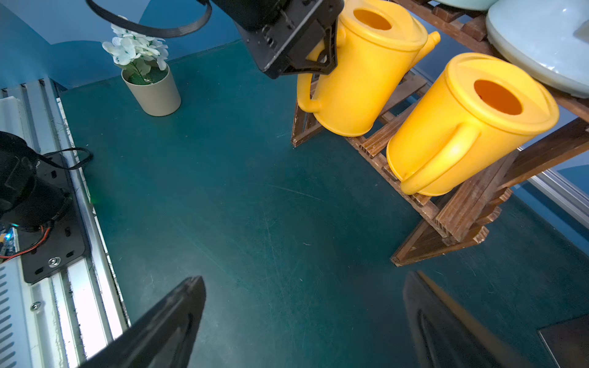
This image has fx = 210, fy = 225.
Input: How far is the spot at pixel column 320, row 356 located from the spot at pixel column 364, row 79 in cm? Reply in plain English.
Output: The actual distance between the spot at pixel column 320, row 356 and the spot at pixel column 364, row 79 is close to 34.6 cm.
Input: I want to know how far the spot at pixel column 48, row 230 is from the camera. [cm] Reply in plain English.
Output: Along the camera's viewing axis, the spot at pixel column 48, row 230 is 30.8 cm out.
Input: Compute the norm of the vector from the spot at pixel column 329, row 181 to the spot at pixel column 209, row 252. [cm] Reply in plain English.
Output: The vector from the spot at pixel column 329, row 181 to the spot at pixel column 209, row 252 has a length of 25.6 cm.
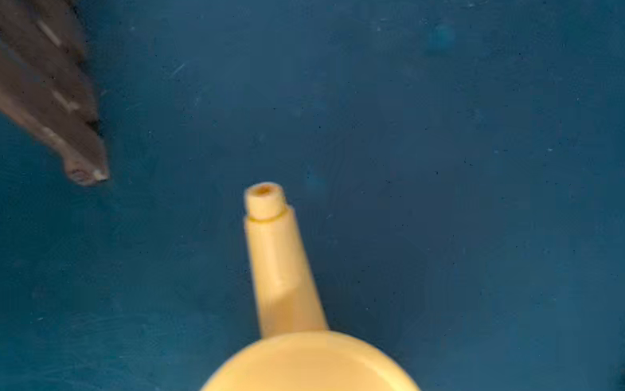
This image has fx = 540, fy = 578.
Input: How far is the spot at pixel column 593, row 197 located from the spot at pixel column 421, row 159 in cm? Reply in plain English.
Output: The actual distance between the spot at pixel column 593, row 197 and the spot at pixel column 421, row 159 is close to 10.7 cm.
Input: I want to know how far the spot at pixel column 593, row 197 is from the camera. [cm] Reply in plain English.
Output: Along the camera's viewing axis, the spot at pixel column 593, row 197 is 32.8 cm out.
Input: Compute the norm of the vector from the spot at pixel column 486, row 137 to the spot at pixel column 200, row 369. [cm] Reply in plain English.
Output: The vector from the spot at pixel column 486, row 137 to the spot at pixel column 200, row 369 has a length of 21.9 cm.
